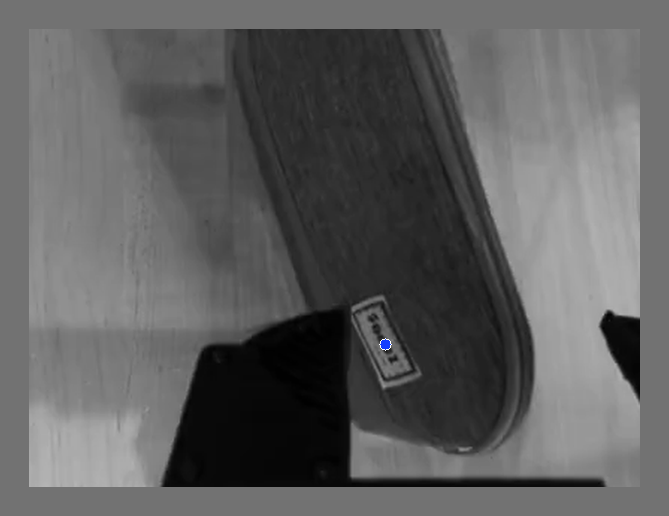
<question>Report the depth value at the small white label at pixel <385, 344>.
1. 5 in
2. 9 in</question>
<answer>2</answer>
